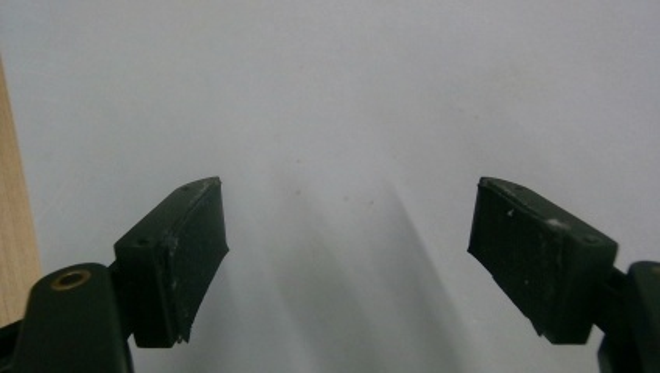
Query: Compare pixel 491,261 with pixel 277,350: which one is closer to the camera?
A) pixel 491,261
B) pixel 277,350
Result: A) pixel 491,261
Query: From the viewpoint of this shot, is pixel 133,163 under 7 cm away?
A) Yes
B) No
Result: B) No
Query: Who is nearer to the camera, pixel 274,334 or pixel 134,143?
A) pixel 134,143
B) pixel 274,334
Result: B) pixel 274,334
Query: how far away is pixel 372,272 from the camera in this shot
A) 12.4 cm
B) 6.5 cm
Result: A) 12.4 cm
